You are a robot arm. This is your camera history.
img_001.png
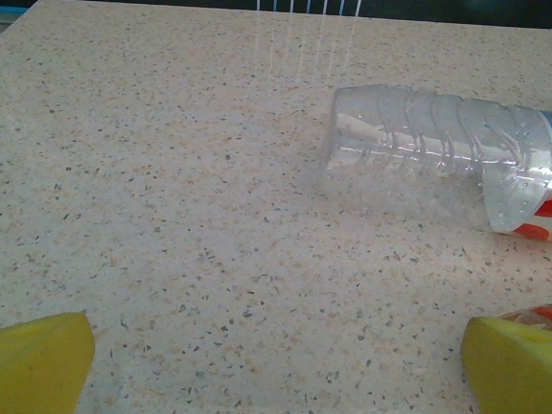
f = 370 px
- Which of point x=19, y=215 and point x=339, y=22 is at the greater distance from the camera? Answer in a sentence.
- Of point x=19, y=215 and point x=339, y=22, the more distant from the viewpoint is point x=339, y=22.
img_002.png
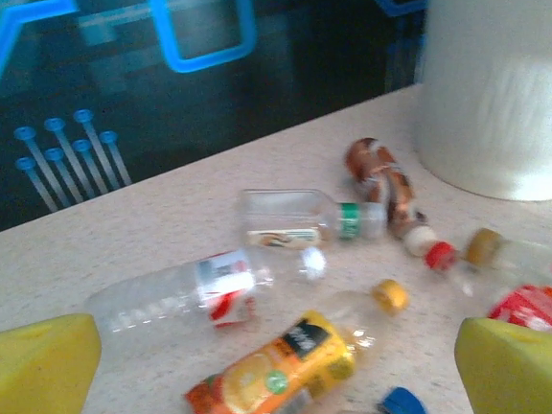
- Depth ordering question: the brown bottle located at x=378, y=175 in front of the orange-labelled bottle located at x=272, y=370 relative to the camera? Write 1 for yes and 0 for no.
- 0
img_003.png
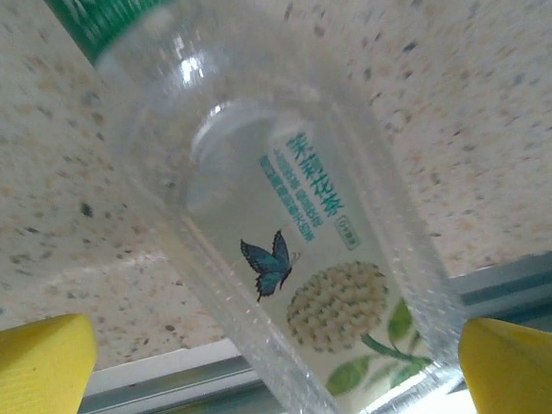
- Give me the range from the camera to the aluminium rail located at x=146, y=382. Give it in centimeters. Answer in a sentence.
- Relative to the camera, the aluminium rail located at x=146, y=382 sits at a depth of 15.1 centimeters.
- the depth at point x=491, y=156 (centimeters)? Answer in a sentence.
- The range from the camera to point x=491, y=156 is 15.0 centimeters.
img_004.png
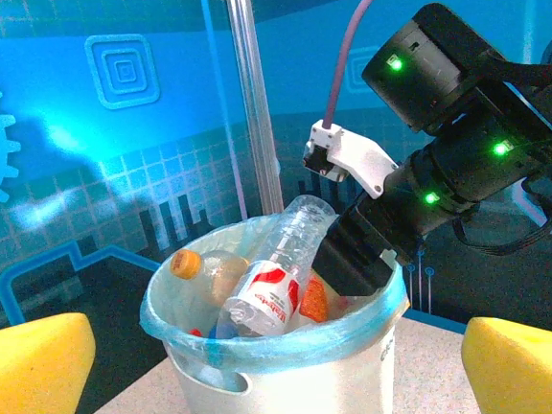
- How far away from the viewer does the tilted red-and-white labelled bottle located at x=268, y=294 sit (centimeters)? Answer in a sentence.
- The camera sees the tilted red-and-white labelled bottle located at x=268, y=294 at a depth of 36.5 centimeters.
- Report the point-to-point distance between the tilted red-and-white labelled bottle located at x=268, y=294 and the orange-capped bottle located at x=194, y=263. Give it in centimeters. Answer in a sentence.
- A string stretched from the tilted red-and-white labelled bottle located at x=268, y=294 to the orange-capped bottle located at x=194, y=263 would measure 9.3 centimeters.
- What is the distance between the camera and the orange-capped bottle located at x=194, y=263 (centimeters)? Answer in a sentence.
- The orange-capped bottle located at x=194, y=263 is at a depth of 40.3 centimeters.
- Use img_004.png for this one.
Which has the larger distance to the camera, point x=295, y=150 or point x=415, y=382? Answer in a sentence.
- Of point x=295, y=150 and point x=415, y=382, the more remote from the camera is point x=295, y=150.
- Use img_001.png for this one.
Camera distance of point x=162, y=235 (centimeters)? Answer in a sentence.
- The camera is separated from point x=162, y=235 by 20.0 centimeters.
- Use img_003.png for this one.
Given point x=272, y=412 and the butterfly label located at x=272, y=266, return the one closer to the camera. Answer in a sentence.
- From the camera's viewpoint, the closer of point x=272, y=412 and the butterfly label located at x=272, y=266 is the butterfly label located at x=272, y=266.
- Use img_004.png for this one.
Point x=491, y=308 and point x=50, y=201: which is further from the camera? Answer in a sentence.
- Between point x=491, y=308 and point x=50, y=201, the greater distance from the camera belongs to point x=491, y=308.
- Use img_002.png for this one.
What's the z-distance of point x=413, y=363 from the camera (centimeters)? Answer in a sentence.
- The depth of point x=413, y=363 is 32.7 centimeters.
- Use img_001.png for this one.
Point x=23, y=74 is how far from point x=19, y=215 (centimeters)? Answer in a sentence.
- Between point x=19, y=215 and point x=23, y=74, the distance is 15.8 centimeters.
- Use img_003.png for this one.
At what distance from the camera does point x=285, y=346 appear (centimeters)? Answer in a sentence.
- The range from the camera to point x=285, y=346 is 8.5 centimeters.
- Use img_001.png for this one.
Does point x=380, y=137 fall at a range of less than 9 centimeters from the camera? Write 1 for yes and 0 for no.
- 0
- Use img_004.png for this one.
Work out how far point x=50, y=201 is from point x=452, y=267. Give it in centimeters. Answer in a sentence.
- The distance from point x=50, y=201 to point x=452, y=267 is 68.7 centimeters.
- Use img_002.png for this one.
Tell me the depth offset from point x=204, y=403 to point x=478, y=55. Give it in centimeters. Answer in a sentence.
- The depth of point x=478, y=55 exceeds that of point x=204, y=403 by 11.9 centimeters.
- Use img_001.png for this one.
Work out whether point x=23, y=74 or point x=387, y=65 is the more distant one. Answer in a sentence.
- Out of point x=23, y=74 and point x=387, y=65, the one further from the camera is point x=387, y=65.
